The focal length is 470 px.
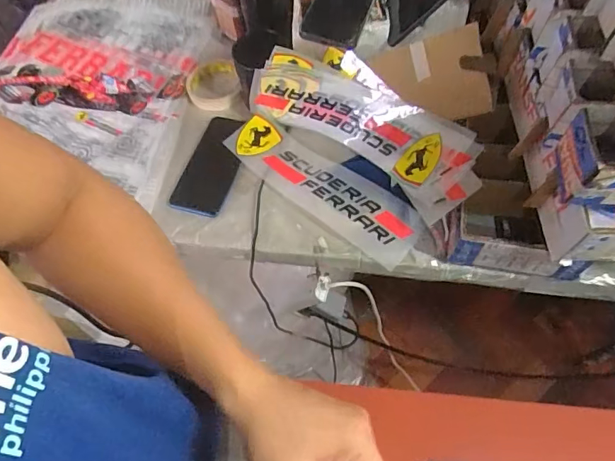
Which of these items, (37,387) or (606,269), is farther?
(606,269)

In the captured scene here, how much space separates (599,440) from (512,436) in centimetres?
6.9

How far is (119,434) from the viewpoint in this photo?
247 mm

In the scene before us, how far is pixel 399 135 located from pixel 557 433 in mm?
411

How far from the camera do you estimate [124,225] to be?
350 mm

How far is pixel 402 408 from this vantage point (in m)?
0.41

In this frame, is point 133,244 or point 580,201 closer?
point 133,244

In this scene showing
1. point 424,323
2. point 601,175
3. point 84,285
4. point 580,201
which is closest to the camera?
point 84,285

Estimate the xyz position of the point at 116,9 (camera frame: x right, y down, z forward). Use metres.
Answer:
(-0.369, -0.427, 0.904)

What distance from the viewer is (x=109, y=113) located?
2.541 feet

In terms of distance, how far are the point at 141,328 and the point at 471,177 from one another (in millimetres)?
414

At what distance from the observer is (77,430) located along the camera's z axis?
8.49 inches

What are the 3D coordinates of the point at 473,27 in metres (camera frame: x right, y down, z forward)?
(0.196, -0.239, 0.551)

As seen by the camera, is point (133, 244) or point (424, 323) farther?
point (424, 323)

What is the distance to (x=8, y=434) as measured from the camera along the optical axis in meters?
0.18

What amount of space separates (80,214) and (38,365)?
0.16 metres

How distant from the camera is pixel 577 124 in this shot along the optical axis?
430 millimetres

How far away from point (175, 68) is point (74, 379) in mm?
683

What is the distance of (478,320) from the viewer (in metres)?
1.41

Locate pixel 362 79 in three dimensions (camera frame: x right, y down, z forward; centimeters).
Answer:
(8.0, -21.9, 67.7)

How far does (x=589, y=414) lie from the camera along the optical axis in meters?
0.40

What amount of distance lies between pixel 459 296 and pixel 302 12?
0.99 metres

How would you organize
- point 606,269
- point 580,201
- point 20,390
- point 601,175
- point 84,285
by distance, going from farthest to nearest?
point 606,269 > point 580,201 > point 601,175 > point 84,285 > point 20,390
